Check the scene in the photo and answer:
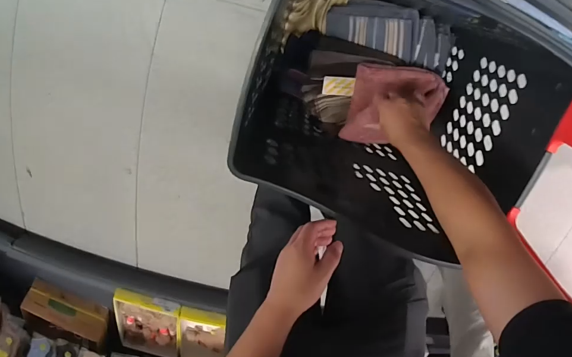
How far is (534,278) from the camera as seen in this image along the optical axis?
0.868 ft

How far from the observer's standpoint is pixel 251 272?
60.5 centimetres

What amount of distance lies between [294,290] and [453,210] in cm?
20.9

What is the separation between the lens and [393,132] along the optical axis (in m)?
0.556

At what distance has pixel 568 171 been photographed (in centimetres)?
120.1

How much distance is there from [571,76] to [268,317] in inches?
20.97

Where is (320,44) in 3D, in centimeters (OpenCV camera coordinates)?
(6.4, -28.7, 75.0)

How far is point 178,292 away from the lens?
179.5 centimetres

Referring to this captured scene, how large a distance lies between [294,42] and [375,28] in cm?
19.4

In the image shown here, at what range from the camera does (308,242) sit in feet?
1.503

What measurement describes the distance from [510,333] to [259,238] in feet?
1.708

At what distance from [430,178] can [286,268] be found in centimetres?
21.8

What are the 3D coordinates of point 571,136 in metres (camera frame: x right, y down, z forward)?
(0.390, -0.064, 0.393)

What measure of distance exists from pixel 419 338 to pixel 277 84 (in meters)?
0.653

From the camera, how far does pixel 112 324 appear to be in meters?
1.473

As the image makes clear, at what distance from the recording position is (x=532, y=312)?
241 mm

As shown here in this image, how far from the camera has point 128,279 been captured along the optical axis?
5.557ft

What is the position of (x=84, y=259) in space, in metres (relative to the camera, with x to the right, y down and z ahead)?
(-1.045, 0.380, 1.619)
